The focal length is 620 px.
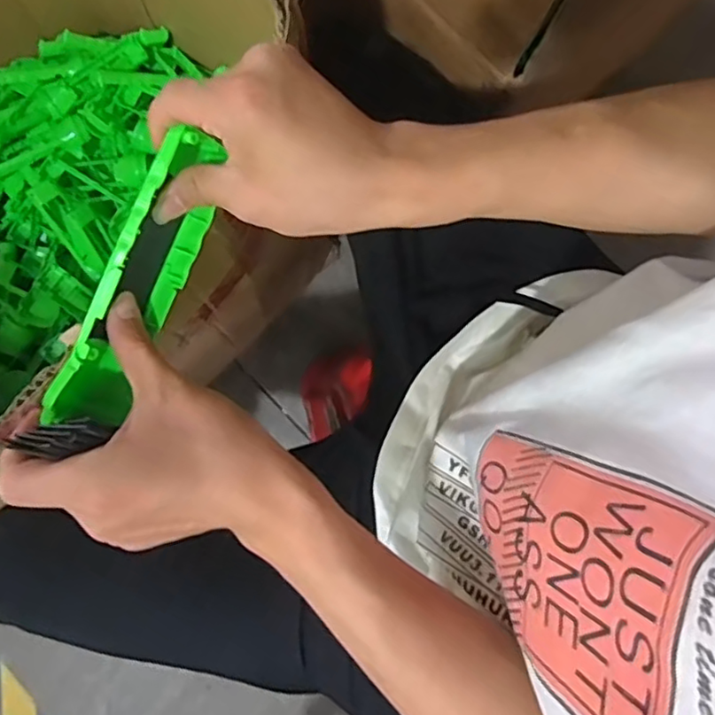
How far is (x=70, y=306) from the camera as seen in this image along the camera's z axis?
829 millimetres

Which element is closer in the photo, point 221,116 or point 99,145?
point 221,116

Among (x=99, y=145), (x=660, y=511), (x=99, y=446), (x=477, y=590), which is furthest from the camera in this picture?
(x=99, y=145)

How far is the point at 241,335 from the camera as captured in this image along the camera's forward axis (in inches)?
35.11

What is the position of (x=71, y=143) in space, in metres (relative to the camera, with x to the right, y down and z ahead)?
(-0.409, -0.305, 0.835)

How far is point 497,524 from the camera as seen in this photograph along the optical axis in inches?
13.19

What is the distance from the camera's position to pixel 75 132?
2.746 ft

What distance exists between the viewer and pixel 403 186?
0.923 ft

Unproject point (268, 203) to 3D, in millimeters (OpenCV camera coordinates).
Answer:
(-42, -72, 281)

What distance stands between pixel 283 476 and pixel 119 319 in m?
0.112

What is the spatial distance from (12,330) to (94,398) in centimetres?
60.7

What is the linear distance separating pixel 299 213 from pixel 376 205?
36mm

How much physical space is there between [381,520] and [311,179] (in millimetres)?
269

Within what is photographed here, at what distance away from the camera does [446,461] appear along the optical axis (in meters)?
0.416

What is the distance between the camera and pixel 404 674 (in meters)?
0.314

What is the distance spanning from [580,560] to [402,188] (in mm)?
175

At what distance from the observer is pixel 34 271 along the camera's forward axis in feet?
2.904

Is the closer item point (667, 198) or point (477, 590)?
point (667, 198)

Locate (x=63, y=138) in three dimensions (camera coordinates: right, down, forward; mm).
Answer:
(-421, -312, 833)

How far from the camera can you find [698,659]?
0.699 ft

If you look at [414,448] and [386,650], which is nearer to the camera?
[386,650]

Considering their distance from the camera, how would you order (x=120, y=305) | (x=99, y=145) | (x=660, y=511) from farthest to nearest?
(x=99, y=145) → (x=120, y=305) → (x=660, y=511)

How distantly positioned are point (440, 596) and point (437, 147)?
23.0cm
